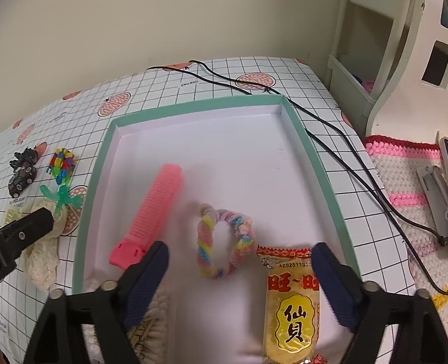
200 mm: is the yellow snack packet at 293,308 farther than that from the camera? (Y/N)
N
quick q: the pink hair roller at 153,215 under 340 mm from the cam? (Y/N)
Y
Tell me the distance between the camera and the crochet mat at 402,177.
204 mm
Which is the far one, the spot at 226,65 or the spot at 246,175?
The spot at 226,65
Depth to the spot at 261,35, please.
382 mm
